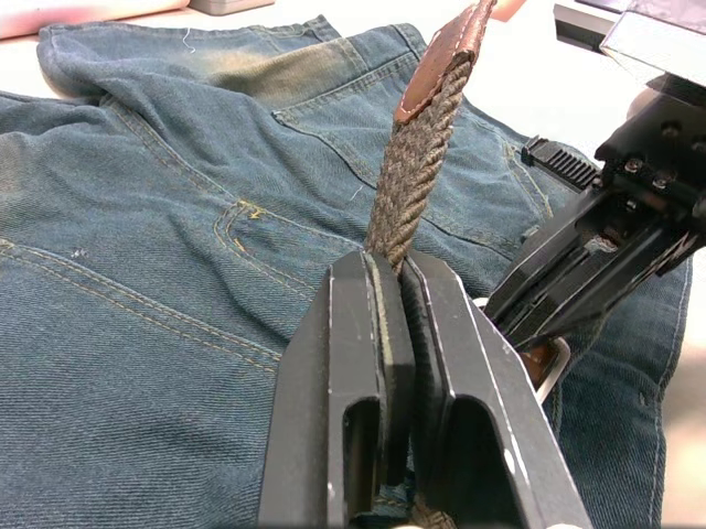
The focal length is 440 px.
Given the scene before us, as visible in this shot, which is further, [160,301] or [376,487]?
[160,301]

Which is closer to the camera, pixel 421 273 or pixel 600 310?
pixel 421 273

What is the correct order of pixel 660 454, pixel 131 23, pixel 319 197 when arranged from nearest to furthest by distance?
pixel 660 454
pixel 319 197
pixel 131 23

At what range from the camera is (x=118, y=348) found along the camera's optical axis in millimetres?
172

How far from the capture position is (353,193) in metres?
0.276

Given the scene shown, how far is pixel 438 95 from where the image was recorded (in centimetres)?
9.7

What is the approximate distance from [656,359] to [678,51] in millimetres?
160

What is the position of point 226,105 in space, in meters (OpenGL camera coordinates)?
(-0.086, 0.108, -0.301)

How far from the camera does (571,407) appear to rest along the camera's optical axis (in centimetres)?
18.1

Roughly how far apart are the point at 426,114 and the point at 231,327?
12.7 centimetres

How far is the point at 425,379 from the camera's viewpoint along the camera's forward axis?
62 millimetres

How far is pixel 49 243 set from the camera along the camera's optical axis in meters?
0.205

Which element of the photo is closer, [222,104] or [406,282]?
[406,282]

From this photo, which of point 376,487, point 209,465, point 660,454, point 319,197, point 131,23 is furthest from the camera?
point 131,23

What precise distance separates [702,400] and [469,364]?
0.231m

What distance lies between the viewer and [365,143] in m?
0.316

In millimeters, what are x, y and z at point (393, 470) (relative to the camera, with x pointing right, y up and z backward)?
(6, -32, -65)

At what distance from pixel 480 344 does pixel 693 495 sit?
19.0cm

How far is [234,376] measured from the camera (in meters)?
0.169

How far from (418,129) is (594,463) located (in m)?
0.150

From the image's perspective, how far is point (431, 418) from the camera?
0.060 m

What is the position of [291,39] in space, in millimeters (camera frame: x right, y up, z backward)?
(-60, 222, -434)

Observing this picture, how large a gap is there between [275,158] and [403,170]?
20.1cm
